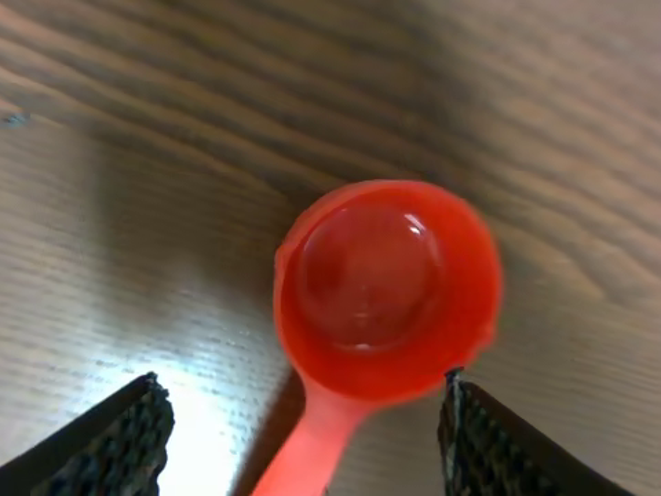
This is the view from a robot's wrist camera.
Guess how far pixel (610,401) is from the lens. 188 millimeters
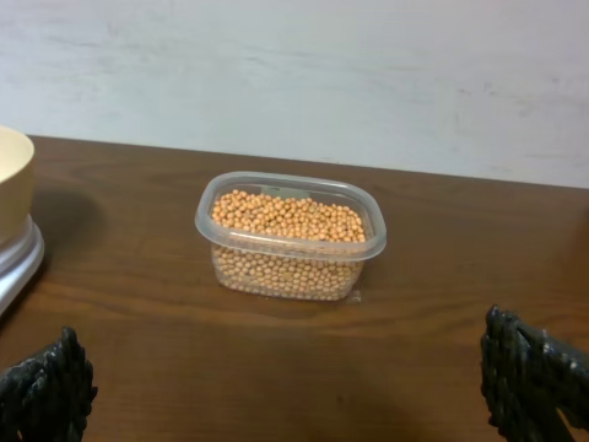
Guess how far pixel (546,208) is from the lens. 581 millimeters
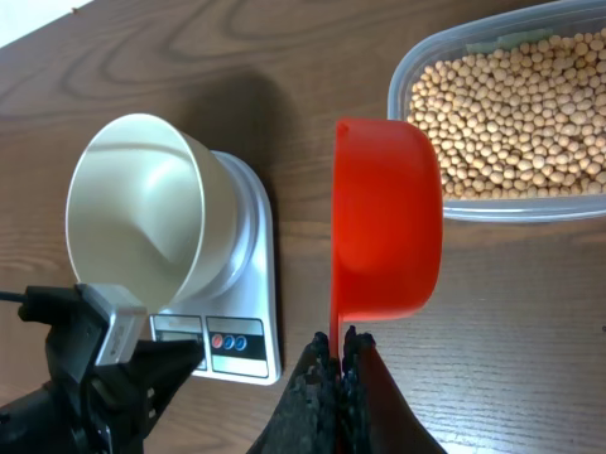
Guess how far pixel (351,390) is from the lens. 72 millimeters
